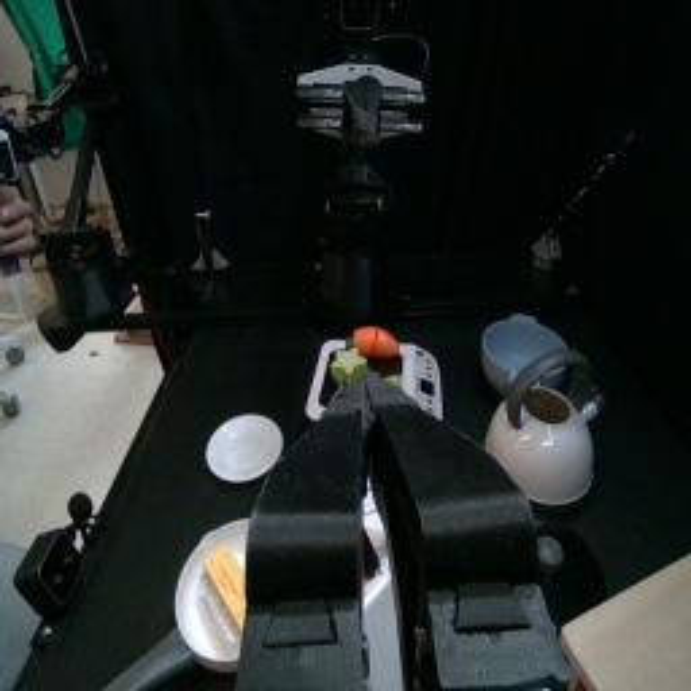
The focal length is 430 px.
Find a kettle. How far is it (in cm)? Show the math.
Pixel: (541, 435)
Endpoints: (491, 419), (587, 430)
Span in pixels = √((587 - 491)² + (430 - 419)²) = 97 px
Actual span ≈ 10.5 cm
Depth = focal length × actual span / span in pixels = 430 × 10.5 / 97 = 46.5 cm
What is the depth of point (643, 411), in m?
0.602
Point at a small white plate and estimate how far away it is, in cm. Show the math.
Pixel: (244, 446)
Endpoints: (230, 419), (258, 475)
Span in pixels = √((258 - 230)² + (475 - 419)²) = 63 px
Actual span ≈ 8.6 cm
Depth = focal length × actual span / span in pixels = 430 × 8.6 / 63 = 58.7 cm
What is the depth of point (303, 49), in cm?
78.7
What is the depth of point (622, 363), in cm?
68.9
